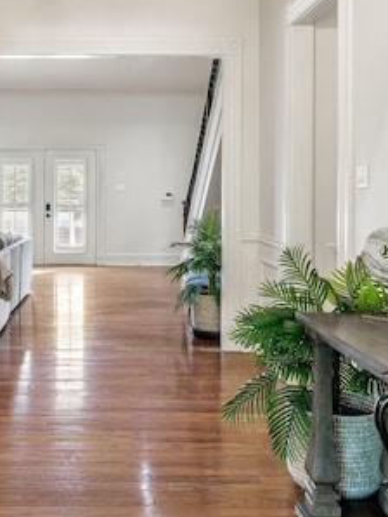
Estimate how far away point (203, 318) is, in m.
5.984
